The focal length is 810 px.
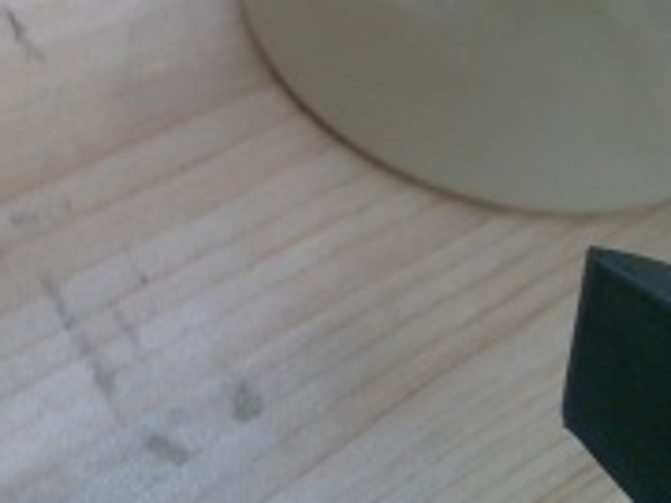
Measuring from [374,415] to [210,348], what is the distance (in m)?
0.032

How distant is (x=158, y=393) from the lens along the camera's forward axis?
0.144 metres

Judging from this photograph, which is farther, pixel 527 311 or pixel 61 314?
pixel 527 311

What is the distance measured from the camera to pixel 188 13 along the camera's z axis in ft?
0.635

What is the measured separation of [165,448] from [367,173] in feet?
0.246

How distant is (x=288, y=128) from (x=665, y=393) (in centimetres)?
10.9

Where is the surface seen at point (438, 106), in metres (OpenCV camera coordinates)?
(0.018, -0.027, 0.159)

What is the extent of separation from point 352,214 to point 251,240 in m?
0.023

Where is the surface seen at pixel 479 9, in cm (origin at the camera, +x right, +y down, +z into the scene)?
(2.2, -3.8, 13.5)

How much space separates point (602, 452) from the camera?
0.101 meters

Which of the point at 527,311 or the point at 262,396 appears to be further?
the point at 527,311

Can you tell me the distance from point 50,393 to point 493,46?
0.318 feet

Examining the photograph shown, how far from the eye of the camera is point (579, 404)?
4.14 inches

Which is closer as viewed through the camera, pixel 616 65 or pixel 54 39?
pixel 616 65

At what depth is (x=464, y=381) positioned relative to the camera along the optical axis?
0.160 m

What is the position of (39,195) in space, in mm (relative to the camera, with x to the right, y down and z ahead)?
(-61, -12, 159)

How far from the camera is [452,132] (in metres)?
0.164

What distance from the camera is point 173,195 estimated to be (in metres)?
0.167

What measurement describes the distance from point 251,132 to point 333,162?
1.9 centimetres

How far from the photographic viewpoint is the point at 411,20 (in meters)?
0.143

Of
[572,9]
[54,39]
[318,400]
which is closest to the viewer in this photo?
[572,9]

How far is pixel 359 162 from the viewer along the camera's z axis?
18.1cm

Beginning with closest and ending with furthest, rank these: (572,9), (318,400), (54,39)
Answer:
(572,9) < (318,400) < (54,39)
